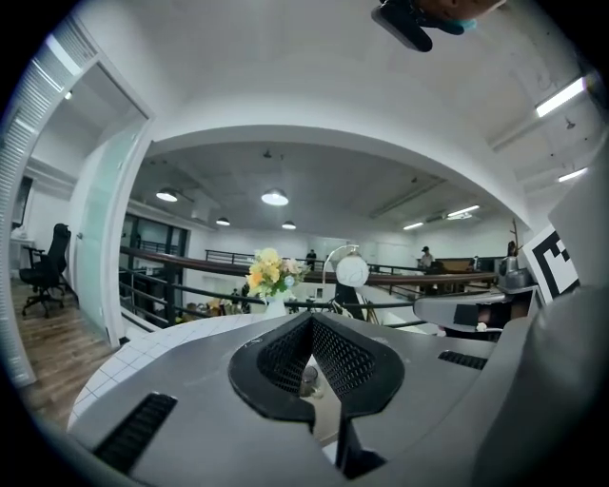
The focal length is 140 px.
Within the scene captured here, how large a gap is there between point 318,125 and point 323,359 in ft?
4.624

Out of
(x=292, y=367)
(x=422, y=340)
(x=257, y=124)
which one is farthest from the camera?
(x=257, y=124)

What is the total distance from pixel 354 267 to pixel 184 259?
83.0 cm

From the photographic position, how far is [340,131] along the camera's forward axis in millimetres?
1021

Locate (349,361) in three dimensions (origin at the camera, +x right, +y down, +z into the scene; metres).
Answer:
(0.022, 0.064, 0.062)

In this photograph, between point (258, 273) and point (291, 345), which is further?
point (258, 273)

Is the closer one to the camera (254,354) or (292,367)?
(254,354)

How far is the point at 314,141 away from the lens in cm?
114.9

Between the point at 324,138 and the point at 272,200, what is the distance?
1783mm

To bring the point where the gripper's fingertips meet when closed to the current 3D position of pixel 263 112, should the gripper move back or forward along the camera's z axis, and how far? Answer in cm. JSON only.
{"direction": "forward", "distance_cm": 87.5}

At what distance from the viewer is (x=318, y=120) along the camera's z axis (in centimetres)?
101.1

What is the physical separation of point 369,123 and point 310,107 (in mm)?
554

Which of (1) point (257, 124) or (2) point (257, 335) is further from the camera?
(1) point (257, 124)

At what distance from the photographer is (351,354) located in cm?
6.2

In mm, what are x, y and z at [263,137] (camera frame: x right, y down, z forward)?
(-415, -955, 1110)

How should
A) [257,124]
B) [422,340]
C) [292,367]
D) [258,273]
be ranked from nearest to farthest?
[422,340], [292,367], [258,273], [257,124]

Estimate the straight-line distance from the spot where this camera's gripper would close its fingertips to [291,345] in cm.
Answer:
3.9

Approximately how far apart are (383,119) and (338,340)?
173.9cm

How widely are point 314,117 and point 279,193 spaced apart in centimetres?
162.1

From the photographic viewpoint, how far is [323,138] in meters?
1.111

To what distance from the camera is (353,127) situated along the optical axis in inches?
40.43

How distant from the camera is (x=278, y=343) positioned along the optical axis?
6.8cm

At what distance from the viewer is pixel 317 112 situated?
39.93 inches

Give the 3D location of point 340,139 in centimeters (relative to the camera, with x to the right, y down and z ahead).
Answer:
(27.8, -91.0, 110.0)

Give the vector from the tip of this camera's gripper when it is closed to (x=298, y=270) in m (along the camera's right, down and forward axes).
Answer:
(-0.045, 0.048, 0.393)

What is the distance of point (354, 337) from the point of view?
6.7 centimetres

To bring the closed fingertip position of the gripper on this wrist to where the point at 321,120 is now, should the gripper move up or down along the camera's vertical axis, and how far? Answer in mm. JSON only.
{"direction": "up", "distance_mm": 1096}
